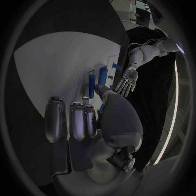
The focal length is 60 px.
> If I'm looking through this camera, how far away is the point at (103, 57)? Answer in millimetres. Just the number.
167
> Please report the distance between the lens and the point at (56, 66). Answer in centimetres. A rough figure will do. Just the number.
7
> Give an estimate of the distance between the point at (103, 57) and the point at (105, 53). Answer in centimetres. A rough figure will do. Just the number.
2
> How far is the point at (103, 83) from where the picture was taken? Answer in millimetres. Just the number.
167
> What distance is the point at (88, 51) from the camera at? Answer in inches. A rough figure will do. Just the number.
4
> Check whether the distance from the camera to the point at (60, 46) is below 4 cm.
no
